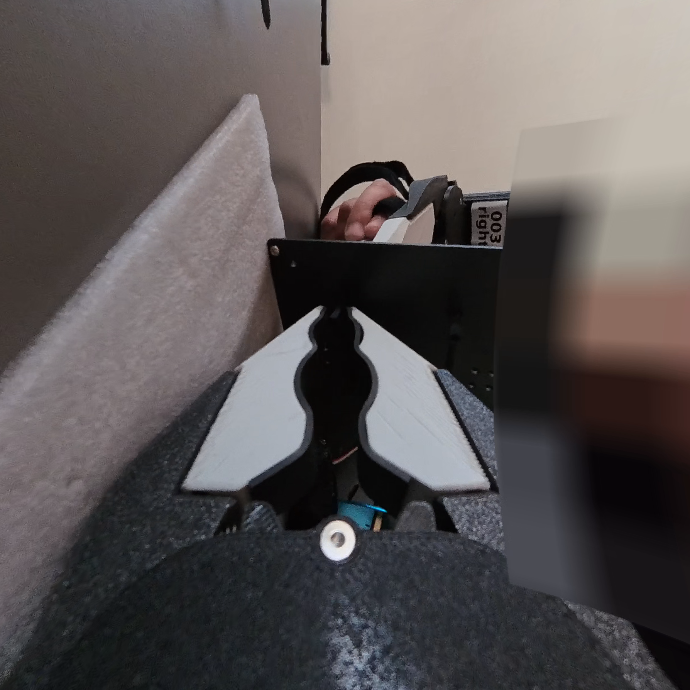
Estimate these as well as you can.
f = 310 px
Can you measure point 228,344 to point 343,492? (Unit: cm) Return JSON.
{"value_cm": 15.2}
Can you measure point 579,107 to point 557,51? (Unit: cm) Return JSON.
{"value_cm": 20.7}
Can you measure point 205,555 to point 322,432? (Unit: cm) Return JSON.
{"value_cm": 15.0}
